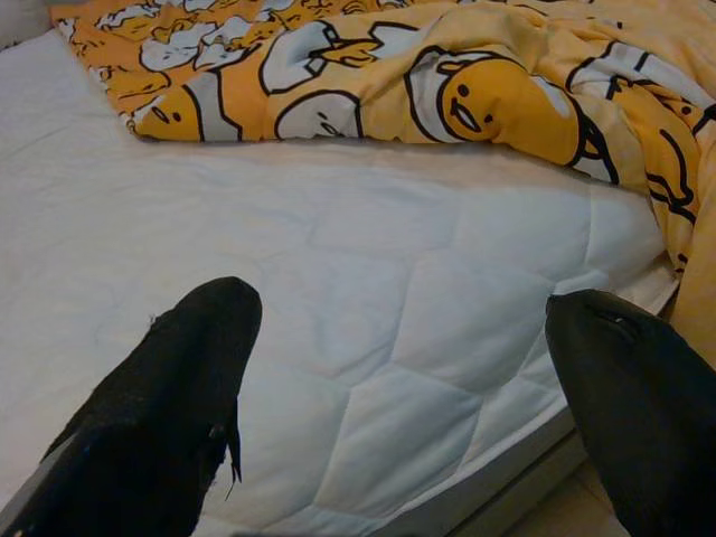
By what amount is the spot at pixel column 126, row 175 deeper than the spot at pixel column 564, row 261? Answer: 14.2 centimeters
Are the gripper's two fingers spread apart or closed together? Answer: The gripper's two fingers are spread apart.
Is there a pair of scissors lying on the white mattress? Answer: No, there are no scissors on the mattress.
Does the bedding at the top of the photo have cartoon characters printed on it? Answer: Yes, it is printed with cartoon characters.
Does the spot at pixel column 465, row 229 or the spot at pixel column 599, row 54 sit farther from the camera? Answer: the spot at pixel column 599, row 54
